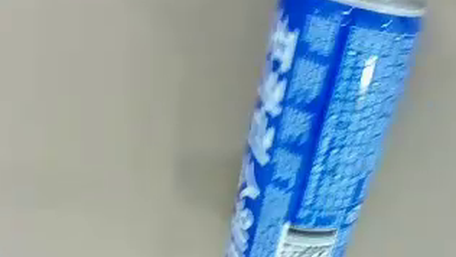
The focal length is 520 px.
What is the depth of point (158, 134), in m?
0.241
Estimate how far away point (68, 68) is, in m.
0.227
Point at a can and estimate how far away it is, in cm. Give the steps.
Location: (323, 140)
Opposite edges: (249, 125), (380, 157)
Size in the image = sqrt((380 - 249)**2 + (157 - 125)**2) = 135 px
Real size ~ 5.1 cm
Distance from the camera = focal length * real size / size in the image = 520 * 5.1 / 135 = 19.6 cm
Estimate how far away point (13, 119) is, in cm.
24.2
